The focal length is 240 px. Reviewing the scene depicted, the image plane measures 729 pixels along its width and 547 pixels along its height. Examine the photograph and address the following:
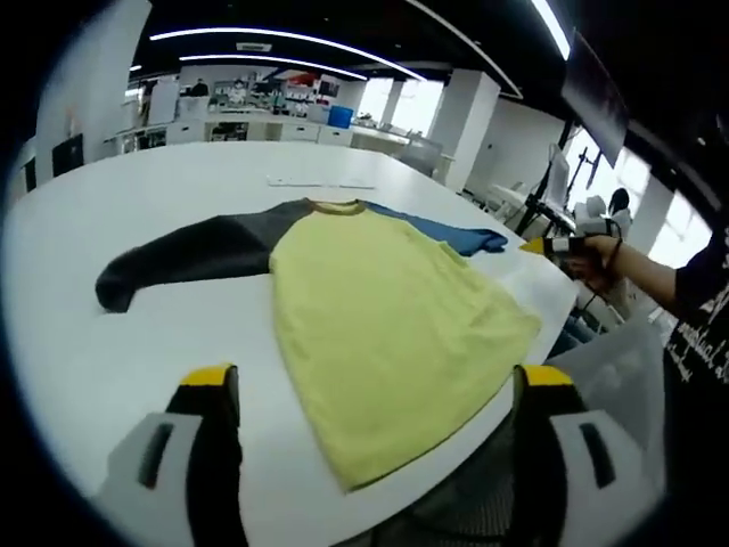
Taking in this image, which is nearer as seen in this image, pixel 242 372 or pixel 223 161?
pixel 242 372

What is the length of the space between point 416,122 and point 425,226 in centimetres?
582.6

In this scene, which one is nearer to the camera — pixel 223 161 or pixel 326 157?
pixel 223 161

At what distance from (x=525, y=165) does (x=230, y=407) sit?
549.1 centimetres

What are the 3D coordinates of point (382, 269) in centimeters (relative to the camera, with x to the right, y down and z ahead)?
(1.2, 0.2, 33.7)

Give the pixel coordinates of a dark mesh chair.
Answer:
(456, 507)

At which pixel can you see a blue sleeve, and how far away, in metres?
(450, 234), 0.518 metres

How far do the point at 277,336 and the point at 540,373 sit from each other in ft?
0.682

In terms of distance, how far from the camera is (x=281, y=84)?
4389 mm

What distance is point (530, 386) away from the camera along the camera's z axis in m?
0.076

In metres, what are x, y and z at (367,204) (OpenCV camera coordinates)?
(-0.014, -0.140, 0.521)

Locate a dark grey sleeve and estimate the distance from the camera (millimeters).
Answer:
(182, 256), 214 millimeters

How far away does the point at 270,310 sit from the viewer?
22.7 cm

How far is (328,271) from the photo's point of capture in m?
0.300

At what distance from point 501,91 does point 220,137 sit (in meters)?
5.944

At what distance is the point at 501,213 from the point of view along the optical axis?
7.438 feet

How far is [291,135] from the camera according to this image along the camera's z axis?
6.665 feet

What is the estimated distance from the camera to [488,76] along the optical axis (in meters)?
3.096

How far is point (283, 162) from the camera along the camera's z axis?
2.157 ft

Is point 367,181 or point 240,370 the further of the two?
point 367,181

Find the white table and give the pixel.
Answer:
(137, 194)
